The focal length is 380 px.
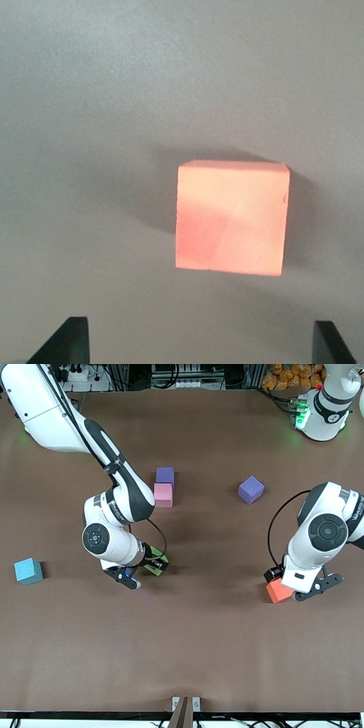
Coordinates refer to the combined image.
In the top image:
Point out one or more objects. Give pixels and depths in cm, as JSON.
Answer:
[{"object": "orange cube", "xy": [232, 218], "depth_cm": 21.1}]

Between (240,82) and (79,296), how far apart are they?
7.97 inches

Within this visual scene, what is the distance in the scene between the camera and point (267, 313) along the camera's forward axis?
10.86 inches

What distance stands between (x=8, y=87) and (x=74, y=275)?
5.81 inches

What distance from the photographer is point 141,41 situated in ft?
0.880

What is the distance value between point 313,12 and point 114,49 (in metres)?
0.136

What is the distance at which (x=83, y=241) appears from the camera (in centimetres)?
29.7

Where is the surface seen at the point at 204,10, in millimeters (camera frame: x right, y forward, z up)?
(15, 257, 114)

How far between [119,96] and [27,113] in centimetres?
7.0

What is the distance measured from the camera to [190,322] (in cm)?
28.9

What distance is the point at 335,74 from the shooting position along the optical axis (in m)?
0.245

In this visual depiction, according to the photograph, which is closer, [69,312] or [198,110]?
[198,110]

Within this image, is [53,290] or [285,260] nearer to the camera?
[285,260]

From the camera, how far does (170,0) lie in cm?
26.0

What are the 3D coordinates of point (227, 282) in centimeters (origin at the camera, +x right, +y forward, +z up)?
(3.4, 27.9, -7.5)

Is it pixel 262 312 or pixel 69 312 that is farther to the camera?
pixel 69 312

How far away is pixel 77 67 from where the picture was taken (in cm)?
28.0

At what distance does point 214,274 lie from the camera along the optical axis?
0.280 metres
